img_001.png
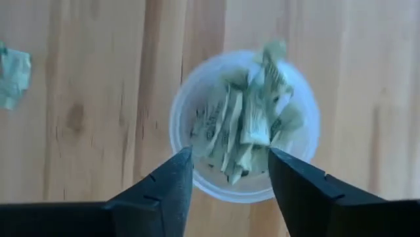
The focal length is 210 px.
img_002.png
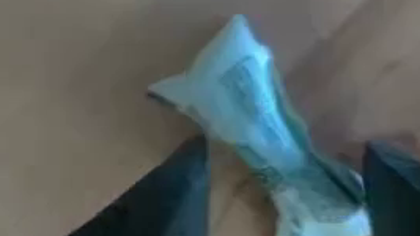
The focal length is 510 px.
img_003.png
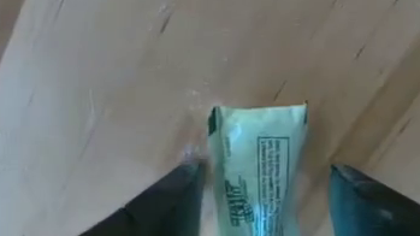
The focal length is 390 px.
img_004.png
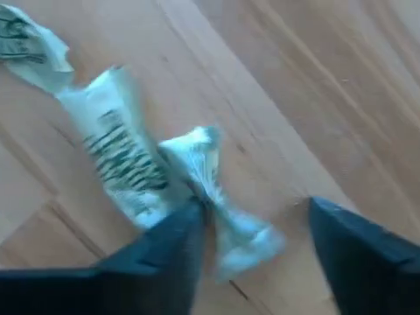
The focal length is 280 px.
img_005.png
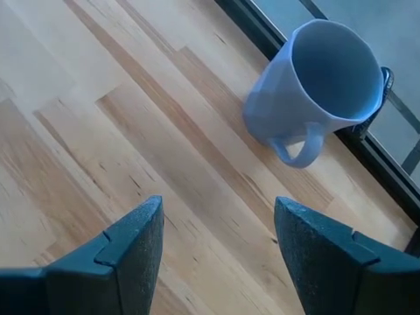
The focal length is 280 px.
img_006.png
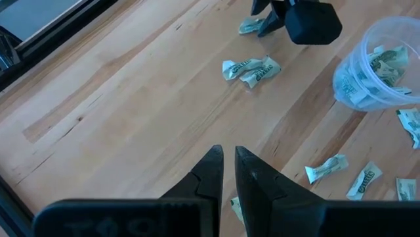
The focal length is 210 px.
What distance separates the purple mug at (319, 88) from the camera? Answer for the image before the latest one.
27.6 cm

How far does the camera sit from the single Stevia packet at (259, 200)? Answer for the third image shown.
9.1 cm

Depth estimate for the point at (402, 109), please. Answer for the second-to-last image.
172.8 cm

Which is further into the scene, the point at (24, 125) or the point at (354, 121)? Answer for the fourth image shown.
the point at (24, 125)

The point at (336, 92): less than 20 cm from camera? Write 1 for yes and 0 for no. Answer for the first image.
0

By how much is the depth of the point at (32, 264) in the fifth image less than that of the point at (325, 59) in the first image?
3.2 cm

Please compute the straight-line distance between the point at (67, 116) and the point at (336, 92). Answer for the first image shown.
29.7 cm

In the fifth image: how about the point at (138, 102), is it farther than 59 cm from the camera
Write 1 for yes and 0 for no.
0

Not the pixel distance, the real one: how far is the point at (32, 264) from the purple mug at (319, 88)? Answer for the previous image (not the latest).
28.9 cm

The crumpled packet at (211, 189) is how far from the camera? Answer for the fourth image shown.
10.3 cm

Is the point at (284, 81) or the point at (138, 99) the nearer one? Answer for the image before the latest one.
the point at (284, 81)

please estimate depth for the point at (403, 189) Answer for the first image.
24.2 cm

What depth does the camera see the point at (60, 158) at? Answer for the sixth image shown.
27.9 cm

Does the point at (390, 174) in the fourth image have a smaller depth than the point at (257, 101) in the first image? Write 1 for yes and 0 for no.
1

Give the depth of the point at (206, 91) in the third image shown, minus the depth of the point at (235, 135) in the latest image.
-20.2 cm

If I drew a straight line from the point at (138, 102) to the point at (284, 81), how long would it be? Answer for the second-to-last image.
13.2 cm

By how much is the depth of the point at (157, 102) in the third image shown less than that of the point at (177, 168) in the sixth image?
18.7 cm

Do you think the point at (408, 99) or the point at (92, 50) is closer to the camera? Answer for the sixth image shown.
the point at (408, 99)

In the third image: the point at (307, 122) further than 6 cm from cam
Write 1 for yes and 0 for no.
1

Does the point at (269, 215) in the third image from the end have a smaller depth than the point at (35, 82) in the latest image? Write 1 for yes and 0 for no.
1

